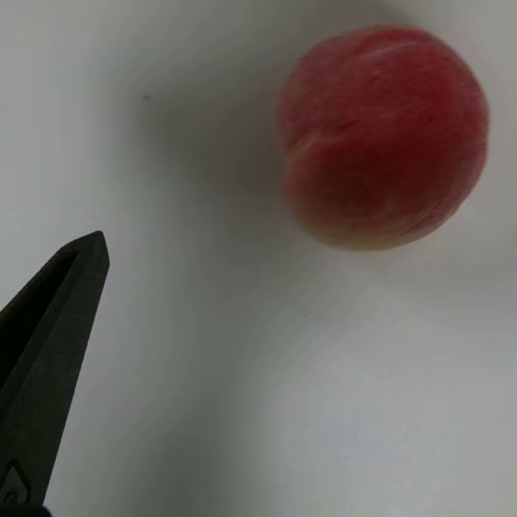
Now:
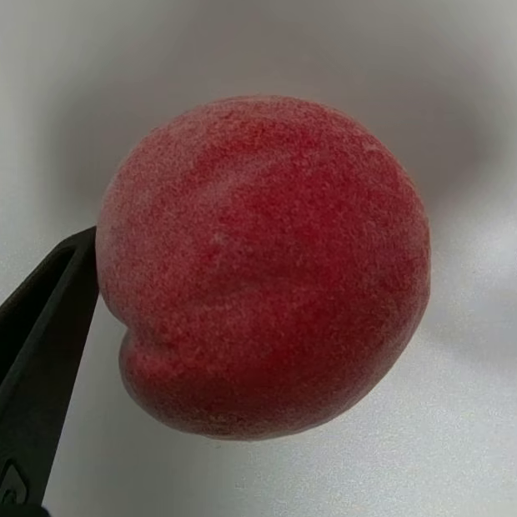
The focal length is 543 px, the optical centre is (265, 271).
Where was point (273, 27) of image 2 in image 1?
[381, 13]
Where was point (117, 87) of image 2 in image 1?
[275, 38]
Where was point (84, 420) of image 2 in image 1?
[206, 279]
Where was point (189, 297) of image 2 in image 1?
[362, 95]
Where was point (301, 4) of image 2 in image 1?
[401, 0]
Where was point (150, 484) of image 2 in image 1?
[245, 340]
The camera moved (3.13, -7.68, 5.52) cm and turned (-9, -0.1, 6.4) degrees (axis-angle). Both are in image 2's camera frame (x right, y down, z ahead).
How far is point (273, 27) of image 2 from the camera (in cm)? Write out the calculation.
Same point in image 1: (381, 13)
Lens distortion: small
Without the rotation = (381, 13) rotated by (9, 0.1, -6.4) degrees = (356, -114)
Disparity in y = -114 − 27 = -141 px
Pixels from centre = -114 − 271 = -385 px
Depth = (focal length × move down − pixels from centre × move ahead) ÷ disparity = (543 × (-7.68) − (-385) × 5.52) ÷ (-141) = (-4170.24 − (-2125.2)) ÷ (-141) = -2045.04 ÷ (-141) = 14.5 cm
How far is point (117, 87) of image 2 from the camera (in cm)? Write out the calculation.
Same point in image 1: (275, 38)
Lens distortion: small
Without the rotation = (275, 38) rotated by (9, 0.1, -6.4) degrees = (244, -71)
Disparity in y = -71 − 87 = -158 px
Pixels from centre = -71 − 271 = -342 px
Depth = (focal length × move down − pixels from centre × move ahead) ÷ disparity = (543 × (-7.68) − (-342) × 5.52) ÷ (-158) = (-4170.24 − (-1887.84)) ÷ (-158) = -2282.4 ÷ (-158) = 14.4 cm
